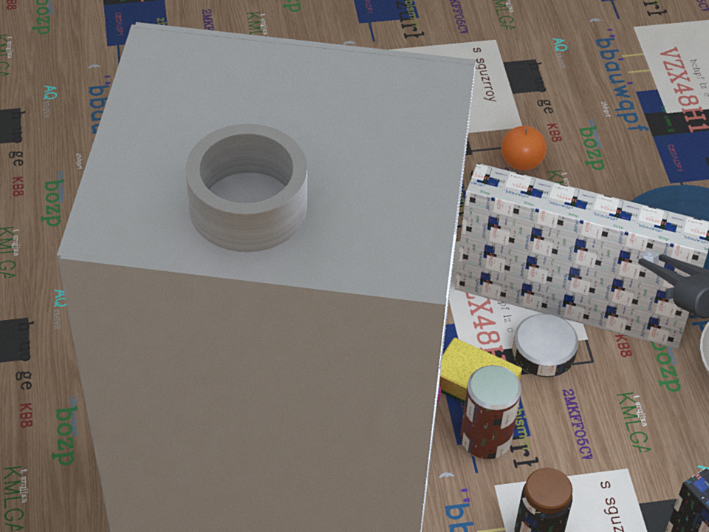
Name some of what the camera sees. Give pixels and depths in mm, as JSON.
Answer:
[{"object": "jar", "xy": [544, 502], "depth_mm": 1858}, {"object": "box", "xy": [574, 253], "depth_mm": 2060}]

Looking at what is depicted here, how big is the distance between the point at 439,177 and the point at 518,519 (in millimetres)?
692

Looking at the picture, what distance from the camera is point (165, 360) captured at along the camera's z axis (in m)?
1.380

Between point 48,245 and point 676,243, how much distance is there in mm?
863

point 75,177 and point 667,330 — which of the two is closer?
point 667,330

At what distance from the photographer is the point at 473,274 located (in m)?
2.157

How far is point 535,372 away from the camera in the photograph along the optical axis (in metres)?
2.098

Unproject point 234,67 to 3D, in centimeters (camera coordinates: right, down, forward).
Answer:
(-10.8, -17.8, 143.0)

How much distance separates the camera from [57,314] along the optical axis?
215.3 cm

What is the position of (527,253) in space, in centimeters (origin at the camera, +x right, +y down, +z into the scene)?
(22.7, -1.7, 208.8)

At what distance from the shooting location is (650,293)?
2.072 meters

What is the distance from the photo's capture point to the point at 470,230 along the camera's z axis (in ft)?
6.858

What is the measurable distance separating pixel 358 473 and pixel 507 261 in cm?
69.2

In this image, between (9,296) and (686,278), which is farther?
(9,296)

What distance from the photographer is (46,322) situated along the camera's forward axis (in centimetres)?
214.4

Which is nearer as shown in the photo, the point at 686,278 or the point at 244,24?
the point at 686,278

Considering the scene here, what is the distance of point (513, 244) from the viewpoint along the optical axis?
6.840ft

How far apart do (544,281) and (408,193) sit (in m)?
0.812
